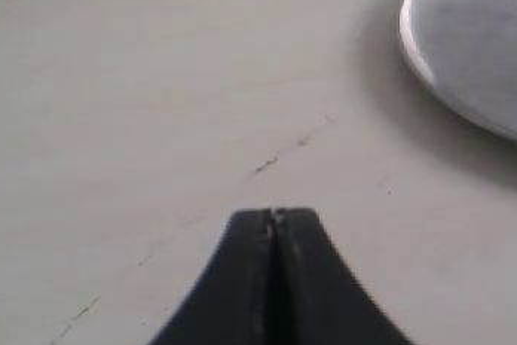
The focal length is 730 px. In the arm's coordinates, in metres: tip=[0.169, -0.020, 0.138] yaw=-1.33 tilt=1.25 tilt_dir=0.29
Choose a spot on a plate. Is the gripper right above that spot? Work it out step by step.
Plate: pixel (491, 100)
Spot straight below the gripper: below the picture
Offset right in the picture ≈ 0.094 m
Offset up in the picture ≈ 0.221 m
Picture right, in the arm's axes = (cos(yaw), sin(yaw)) = (cos(-1.33), sin(-1.33)) = (0.238, -0.971)
Picture up, in the arm's axes = (-sin(yaw), cos(yaw)) = (0.971, 0.238)
Move = offset right × picture right + offset up × picture up = 0.094 × (0.238, -0.971) + 0.221 × (0.971, 0.238) = (0.237, -0.039) m
Goal = tip + move = (0.169, -0.020) + (0.237, -0.039) = (0.406, -0.059) m
Distance to move = √(0.237² + (-0.039)²) = 0.240 m
Lined up (within 0.02 m)? 0.240 ≥ 0.02, so no
